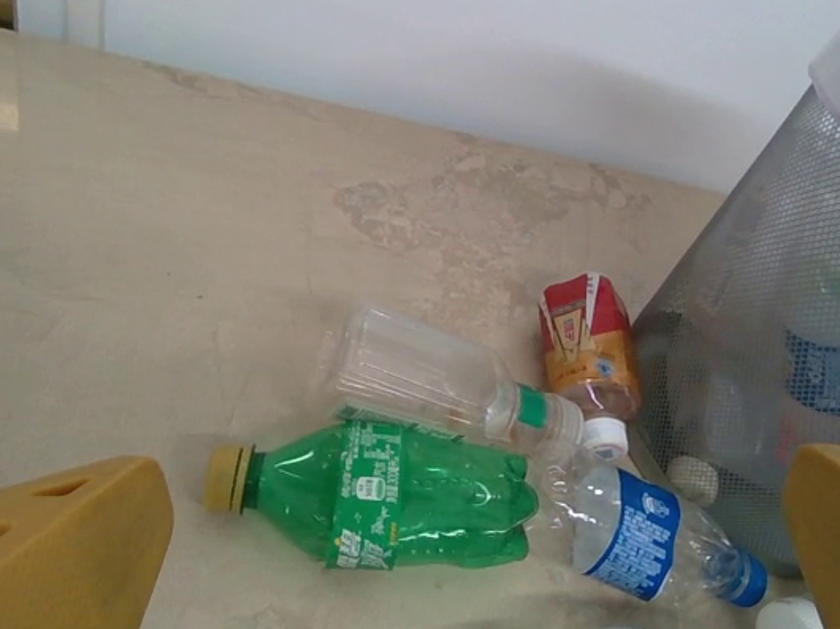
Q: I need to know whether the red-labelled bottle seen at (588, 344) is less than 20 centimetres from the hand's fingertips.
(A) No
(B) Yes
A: A
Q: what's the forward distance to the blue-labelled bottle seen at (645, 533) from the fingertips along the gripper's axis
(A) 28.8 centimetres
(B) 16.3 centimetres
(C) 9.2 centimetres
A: B
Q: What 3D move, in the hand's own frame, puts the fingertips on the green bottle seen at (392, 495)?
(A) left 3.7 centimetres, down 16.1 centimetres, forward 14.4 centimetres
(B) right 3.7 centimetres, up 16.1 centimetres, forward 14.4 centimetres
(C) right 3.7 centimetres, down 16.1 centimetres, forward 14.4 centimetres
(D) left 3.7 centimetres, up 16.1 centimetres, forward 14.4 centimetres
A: A
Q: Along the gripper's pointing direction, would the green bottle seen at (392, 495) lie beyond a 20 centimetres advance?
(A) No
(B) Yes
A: A
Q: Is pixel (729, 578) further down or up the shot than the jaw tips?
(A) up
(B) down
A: B
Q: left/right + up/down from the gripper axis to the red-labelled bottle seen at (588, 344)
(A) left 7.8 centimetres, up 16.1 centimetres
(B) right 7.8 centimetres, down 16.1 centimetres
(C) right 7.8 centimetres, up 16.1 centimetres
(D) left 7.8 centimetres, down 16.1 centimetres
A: B
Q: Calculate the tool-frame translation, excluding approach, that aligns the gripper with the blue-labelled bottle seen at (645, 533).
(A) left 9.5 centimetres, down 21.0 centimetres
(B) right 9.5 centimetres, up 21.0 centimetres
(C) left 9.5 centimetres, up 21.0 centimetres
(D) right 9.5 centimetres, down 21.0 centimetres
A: D
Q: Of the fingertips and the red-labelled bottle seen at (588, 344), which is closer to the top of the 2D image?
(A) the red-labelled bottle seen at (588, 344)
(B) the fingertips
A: A
